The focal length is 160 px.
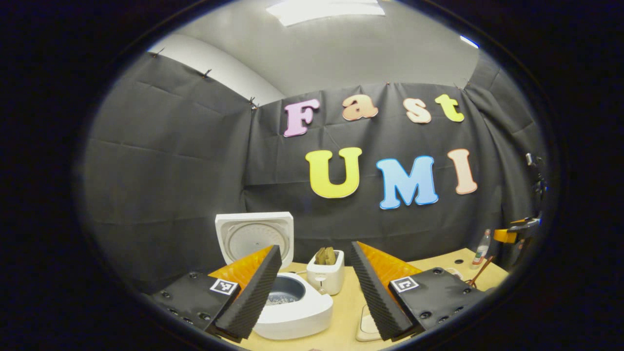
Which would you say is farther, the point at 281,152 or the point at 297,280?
the point at 281,152

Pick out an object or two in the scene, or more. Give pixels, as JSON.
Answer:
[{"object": "dark inner pot", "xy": [285, 296]}]

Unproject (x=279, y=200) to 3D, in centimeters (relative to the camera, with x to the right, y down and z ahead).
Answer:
(-23.1, 18.0, 104.1)

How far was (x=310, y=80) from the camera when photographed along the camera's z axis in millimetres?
2523

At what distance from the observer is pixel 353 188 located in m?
0.872

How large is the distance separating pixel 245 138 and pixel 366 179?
1.075 metres

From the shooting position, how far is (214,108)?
92.2 cm

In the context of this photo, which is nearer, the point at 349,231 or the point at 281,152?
the point at 349,231

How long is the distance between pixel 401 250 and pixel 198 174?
1.343m

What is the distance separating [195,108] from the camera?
748 millimetres

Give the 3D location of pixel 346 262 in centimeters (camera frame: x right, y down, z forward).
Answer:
(20.9, 59.1, 80.6)

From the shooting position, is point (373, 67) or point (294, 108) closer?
point (294, 108)

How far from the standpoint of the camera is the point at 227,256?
41.8cm

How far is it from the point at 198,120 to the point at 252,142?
0.566 metres

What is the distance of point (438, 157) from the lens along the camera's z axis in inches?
26.93

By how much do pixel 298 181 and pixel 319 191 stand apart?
0.563 feet

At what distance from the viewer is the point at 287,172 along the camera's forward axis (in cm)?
106.7

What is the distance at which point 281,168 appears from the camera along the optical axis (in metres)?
1.095
